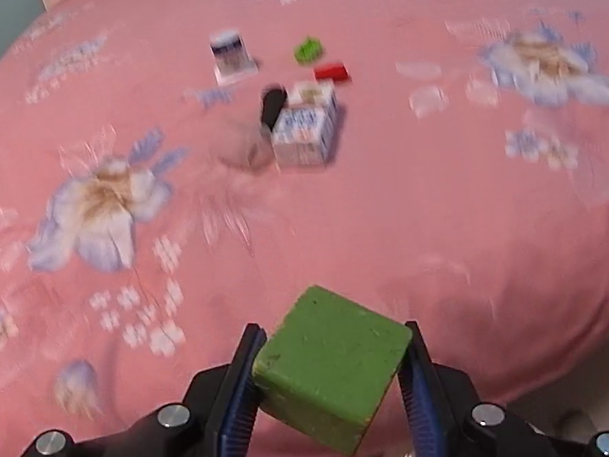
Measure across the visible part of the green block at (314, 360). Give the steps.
True span ≈ 2.9 cm
Endpoints: (270, 338), (384, 395)
Span in the image = √((384 − 270)² + (395 − 338)²) = 127 px
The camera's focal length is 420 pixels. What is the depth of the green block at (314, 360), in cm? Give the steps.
Depth = focal length × true span / span in the image = 420 × 2.9 / 127 = 9.6 cm
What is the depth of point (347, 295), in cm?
32.2
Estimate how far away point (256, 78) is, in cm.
56.3
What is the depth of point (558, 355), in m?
0.358
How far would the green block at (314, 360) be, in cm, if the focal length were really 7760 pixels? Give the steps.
Depth = focal length × true span / span in the image = 7760 × 2.9 / 127 = 177.2 cm
